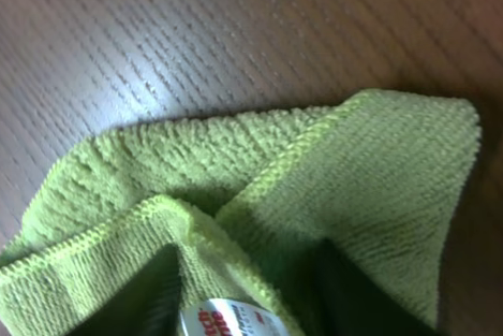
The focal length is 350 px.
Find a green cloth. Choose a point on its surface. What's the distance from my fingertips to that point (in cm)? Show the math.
Where the fingertips would meet: at (241, 269), depth ~ 9.5 cm
Green cloth: at (247, 185), depth ~ 10.3 cm
Ahead = object depth - fingertip depth = 10.3 - 9.5 = 0.8 cm
Right of the fingertips ~ 0.2 cm
Down from the fingertips ~ -2.2 cm
Distance = sqrt(ahead**2 + right**2 + down**2) = sqrt(0.8**2 + 0.2**2 + (-2.2)**2) = 2.3 cm
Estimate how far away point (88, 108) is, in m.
0.121
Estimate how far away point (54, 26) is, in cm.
11.7
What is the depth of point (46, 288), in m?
0.117
